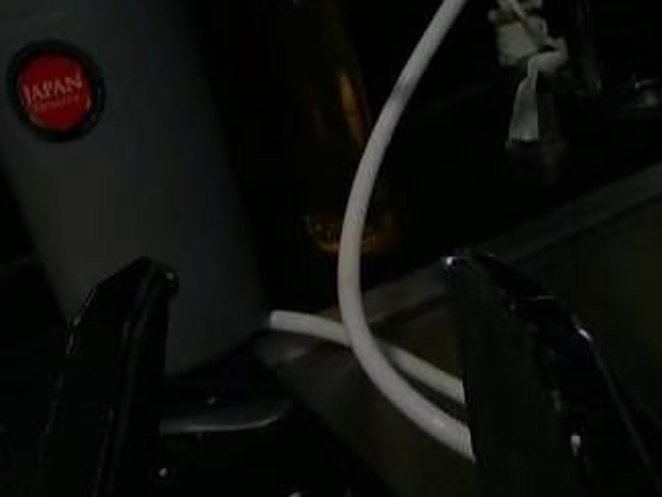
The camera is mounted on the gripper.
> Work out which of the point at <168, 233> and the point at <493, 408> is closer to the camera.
The point at <493, 408>
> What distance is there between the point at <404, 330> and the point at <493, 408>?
15.1 inches
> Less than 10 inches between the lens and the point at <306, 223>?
No
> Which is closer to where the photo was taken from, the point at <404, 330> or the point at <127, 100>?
The point at <127, 100>
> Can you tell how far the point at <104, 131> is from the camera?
14.4 inches
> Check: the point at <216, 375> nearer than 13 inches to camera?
No
